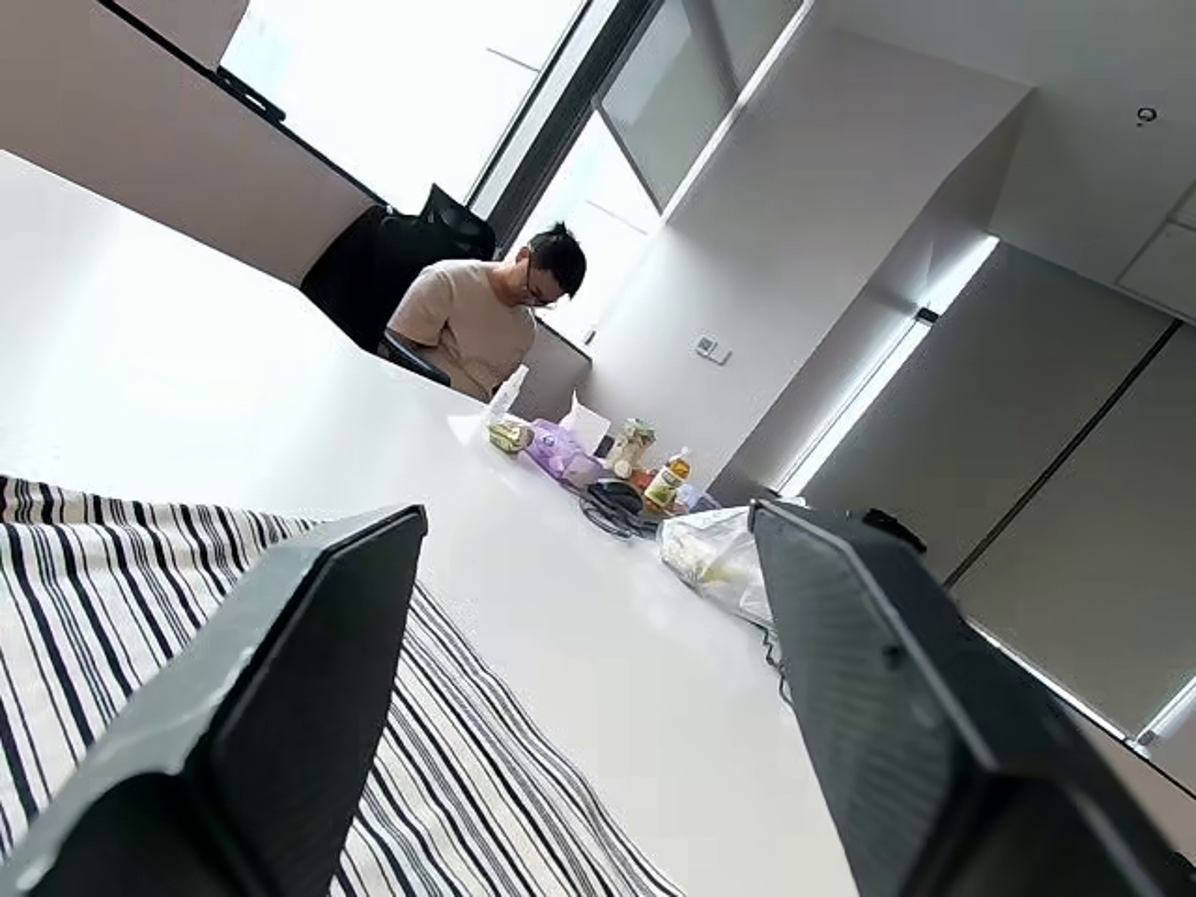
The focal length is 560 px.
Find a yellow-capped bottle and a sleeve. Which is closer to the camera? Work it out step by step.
Yellow-capped bottle: at (675, 471), depth ≈ 120.8 cm
Sleeve: at (421, 316), depth ≈ 163.7 cm
Comparison: 120.8 < 163.7
Closer: yellow-capped bottle
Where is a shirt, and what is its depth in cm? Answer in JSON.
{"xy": [475, 337], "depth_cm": 172.2}
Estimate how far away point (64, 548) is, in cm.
23.3
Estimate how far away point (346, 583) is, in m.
0.08
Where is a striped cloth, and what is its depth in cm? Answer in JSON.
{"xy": [475, 808], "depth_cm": 25.7}
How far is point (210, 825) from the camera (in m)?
0.05
